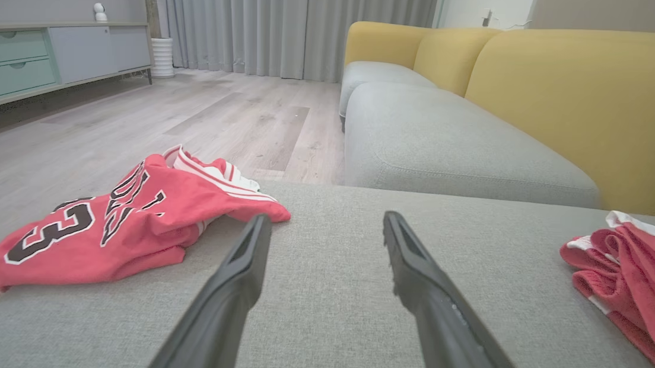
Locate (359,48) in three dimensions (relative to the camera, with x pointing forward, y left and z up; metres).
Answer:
(2.764, -0.302, 1.270)

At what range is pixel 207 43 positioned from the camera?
3.582 metres

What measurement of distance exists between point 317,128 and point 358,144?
44.87 inches

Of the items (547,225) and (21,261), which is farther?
(547,225)

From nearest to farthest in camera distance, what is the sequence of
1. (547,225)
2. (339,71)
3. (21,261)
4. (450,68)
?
1. (21,261)
2. (547,225)
3. (450,68)
4. (339,71)

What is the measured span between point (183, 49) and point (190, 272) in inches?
163.32

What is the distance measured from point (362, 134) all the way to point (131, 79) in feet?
9.670

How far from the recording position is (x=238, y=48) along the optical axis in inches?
141.29

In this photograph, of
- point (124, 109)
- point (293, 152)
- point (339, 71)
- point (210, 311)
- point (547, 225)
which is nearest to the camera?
point (210, 311)

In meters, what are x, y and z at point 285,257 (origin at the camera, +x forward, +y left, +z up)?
(0.283, 0.042, -0.073)

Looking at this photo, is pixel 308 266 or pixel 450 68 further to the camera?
pixel 450 68

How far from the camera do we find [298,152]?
1.537 meters

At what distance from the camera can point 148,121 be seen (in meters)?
1.749

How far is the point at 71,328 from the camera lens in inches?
8.07

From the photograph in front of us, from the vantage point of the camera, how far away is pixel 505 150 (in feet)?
2.348

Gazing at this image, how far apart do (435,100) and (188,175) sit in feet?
3.627

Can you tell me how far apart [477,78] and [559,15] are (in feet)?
1.527

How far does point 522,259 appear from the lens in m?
0.305

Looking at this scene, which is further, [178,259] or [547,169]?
[547,169]

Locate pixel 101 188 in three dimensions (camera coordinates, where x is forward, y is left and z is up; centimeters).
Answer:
(104.2, 83.8, -1.7)

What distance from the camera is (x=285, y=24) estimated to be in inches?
135.58

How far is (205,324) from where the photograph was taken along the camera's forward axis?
0.202ft

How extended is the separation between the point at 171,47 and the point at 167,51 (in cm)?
7.6
